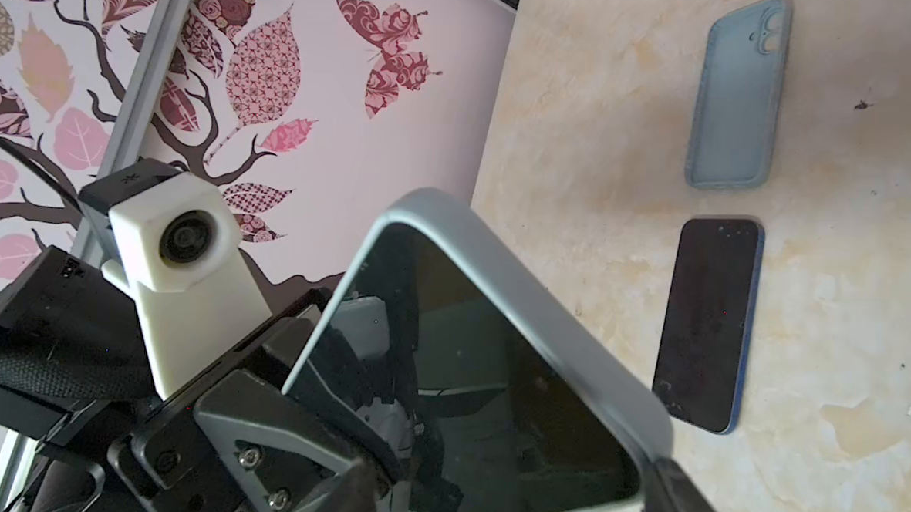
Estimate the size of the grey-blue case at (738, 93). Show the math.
Actual size ~ 15.5 cm
Edge pixels: (725, 187), (751, 4)
Size in pixels = sqrt((751 - 725)**2 + (187 - 4)**2) = 185 px
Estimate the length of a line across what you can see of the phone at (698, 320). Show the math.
Actual size ~ 6.7 cm
Edge pixels: (665, 315), (749, 328)
Size in pixels = sqrt((749 - 665)**2 + (328 - 315)**2) = 85 px
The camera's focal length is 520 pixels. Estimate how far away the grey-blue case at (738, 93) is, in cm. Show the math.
Distance from the camera = focal length * actual size / size in pixels = 520 * 15.5 / 185 = 43.6 cm
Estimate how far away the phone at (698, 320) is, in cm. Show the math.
Distance from the camera = focal length * actual size / size in pixels = 520 * 6.7 / 85 = 41.0 cm
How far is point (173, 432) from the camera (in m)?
0.192
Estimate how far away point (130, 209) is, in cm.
17.9
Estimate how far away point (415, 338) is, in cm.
11.6
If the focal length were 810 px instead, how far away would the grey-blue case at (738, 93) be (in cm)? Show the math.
Distance from the camera = focal length * actual size / size in pixels = 810 * 15.5 / 185 = 67.9 cm
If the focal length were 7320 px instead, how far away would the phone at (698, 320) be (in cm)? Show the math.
Distance from the camera = focal length * actual size / size in pixels = 7320 * 6.7 / 85 = 577.0 cm
